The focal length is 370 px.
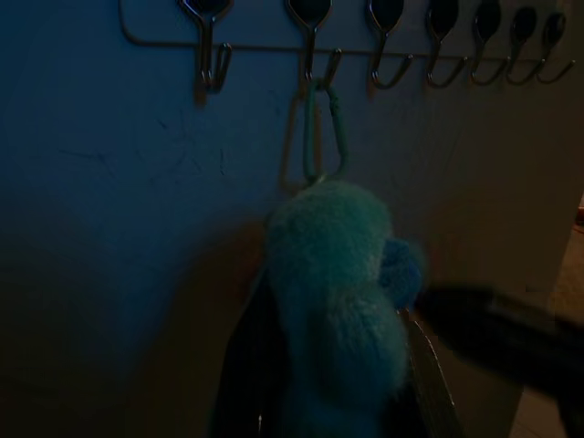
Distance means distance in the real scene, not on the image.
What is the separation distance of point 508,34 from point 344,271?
205mm

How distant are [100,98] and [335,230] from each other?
0.072 metres

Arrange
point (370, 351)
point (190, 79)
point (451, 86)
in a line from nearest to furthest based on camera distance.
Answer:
1. point (370, 351)
2. point (190, 79)
3. point (451, 86)

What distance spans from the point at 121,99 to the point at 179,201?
0.036 meters

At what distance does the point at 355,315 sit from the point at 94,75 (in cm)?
8.7

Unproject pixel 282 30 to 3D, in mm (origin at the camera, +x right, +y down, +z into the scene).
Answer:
(-3, -61, 116)

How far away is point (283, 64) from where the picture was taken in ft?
0.401

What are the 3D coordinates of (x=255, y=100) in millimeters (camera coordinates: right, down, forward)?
(-12, -40, 122)

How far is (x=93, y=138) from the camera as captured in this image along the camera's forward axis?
0.099 meters

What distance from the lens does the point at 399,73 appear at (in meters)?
0.154

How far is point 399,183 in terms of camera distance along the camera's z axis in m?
0.190

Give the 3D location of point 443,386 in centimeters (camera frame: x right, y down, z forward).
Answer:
(2.9, 3.1, 6.8)

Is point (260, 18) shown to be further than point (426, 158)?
No

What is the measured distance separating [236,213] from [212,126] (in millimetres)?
33

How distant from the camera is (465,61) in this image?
0.609 ft

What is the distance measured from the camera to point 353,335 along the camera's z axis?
6.2cm

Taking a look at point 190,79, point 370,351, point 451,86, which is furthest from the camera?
point 451,86

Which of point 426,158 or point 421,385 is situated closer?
point 421,385

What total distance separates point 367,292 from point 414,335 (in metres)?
0.016

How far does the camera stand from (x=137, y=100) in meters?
0.102

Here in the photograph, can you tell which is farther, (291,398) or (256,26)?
(256,26)

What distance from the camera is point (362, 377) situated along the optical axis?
0.061 metres

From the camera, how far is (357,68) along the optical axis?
14.1cm
